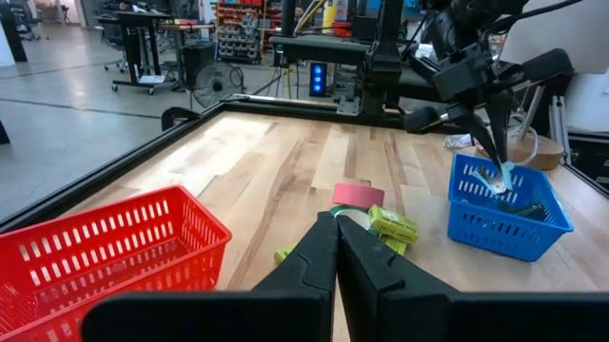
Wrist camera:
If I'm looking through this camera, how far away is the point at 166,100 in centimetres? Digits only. 332.0
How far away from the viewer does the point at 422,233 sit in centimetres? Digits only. 38.0
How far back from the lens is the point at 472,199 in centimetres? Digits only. 45.7
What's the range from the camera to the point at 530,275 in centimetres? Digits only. 32.4
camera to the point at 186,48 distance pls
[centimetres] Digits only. 324.3
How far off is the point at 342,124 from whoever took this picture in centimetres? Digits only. 71.7
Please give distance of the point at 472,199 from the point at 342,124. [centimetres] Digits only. 34.4
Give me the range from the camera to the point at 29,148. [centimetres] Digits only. 218.9
